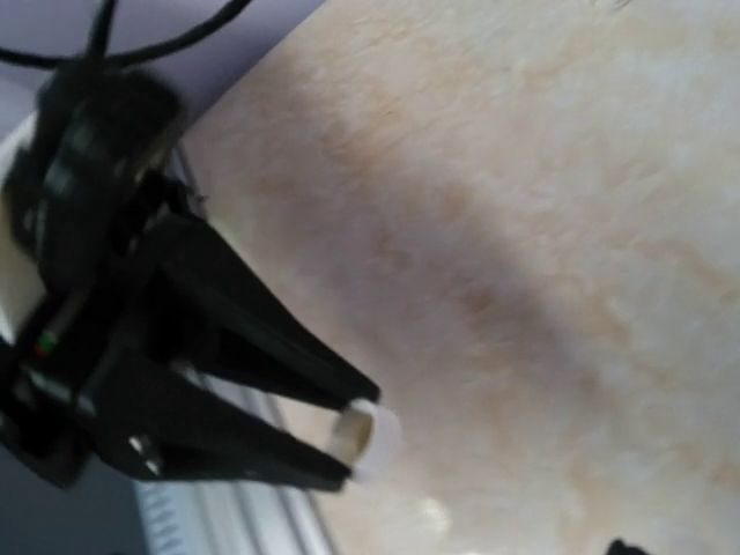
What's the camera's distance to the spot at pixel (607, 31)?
0.349m
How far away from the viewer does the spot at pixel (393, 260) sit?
0.364m
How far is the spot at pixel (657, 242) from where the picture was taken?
0.275m
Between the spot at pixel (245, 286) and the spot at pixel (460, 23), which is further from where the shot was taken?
the spot at pixel (460, 23)
